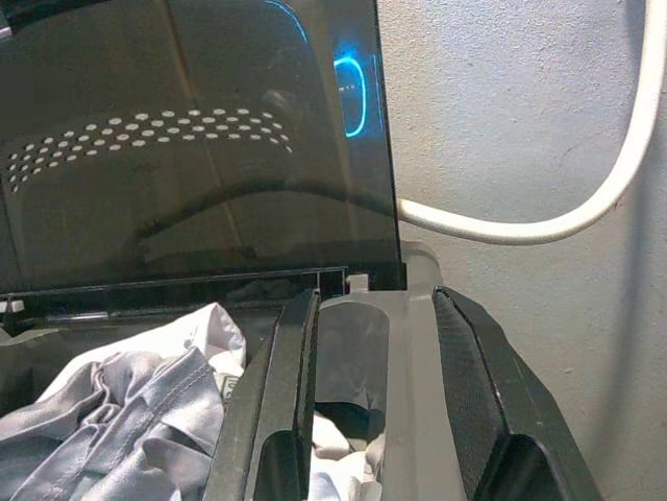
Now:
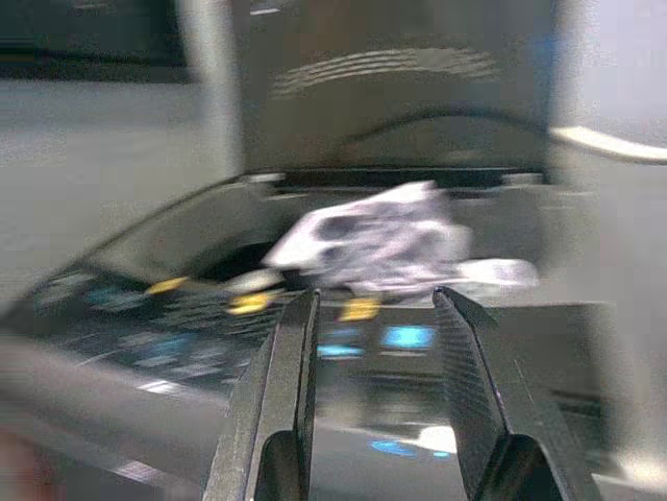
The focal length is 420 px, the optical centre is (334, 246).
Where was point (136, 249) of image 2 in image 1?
out of view
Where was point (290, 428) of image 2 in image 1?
on the gripper
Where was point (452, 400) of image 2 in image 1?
on the gripper
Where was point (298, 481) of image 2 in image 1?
on the gripper
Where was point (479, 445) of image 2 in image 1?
on the gripper
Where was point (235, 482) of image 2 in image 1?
on the gripper
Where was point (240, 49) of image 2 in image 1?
out of view
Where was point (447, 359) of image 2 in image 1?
on the gripper
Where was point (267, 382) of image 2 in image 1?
on the gripper
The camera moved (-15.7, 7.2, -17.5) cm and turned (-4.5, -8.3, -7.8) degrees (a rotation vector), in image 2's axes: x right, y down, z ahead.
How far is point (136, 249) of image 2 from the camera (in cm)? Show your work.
Same point in image 1: out of view, so can't triangulate
Estimated depth ≈ 45.6 cm
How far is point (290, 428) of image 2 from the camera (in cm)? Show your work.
Same point in image 1: it moves with the camera, so can't triangulate
Estimated depth ≈ 6.8 cm
